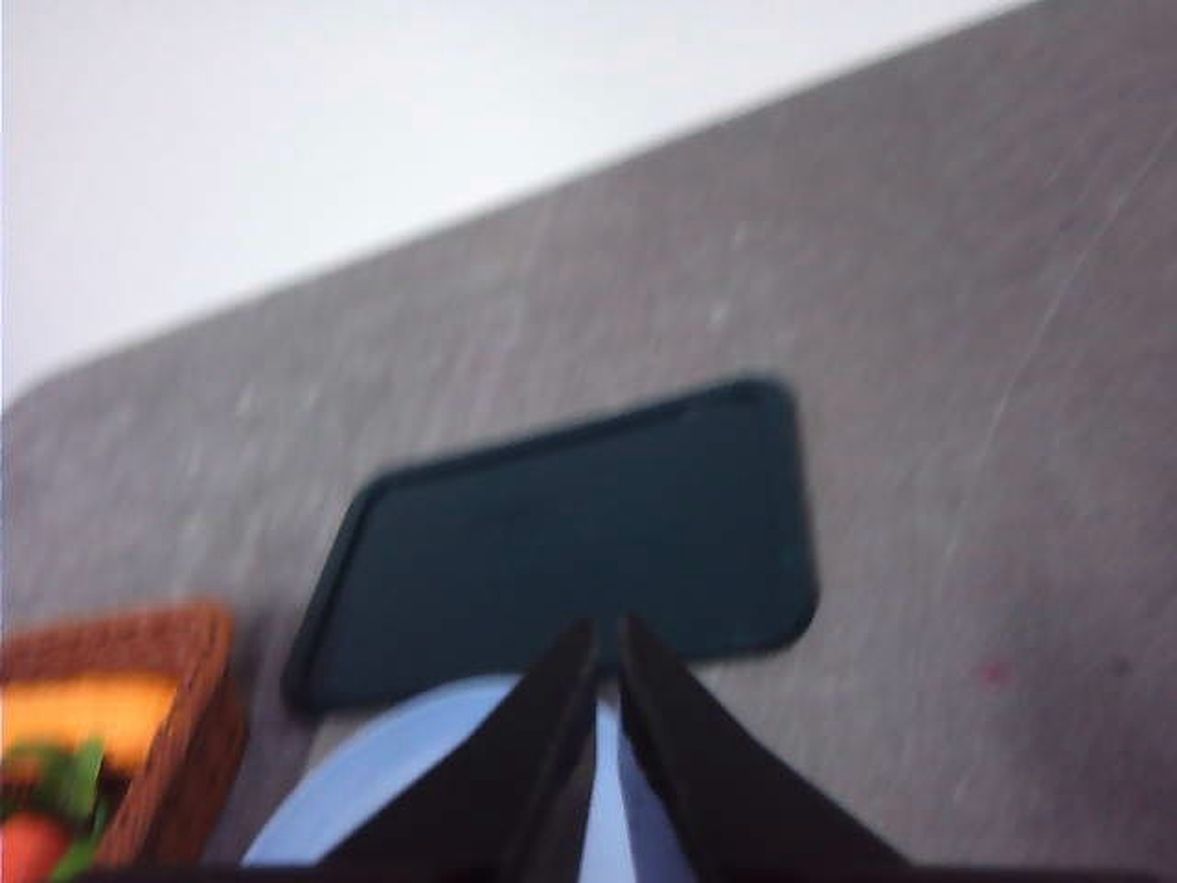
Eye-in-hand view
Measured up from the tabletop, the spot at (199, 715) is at 2 inches.
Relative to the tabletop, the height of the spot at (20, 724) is 2 inches.
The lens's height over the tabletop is 11 inches.
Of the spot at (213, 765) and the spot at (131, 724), the spot at (131, 724) is higher.
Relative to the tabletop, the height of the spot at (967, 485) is 0 inches.
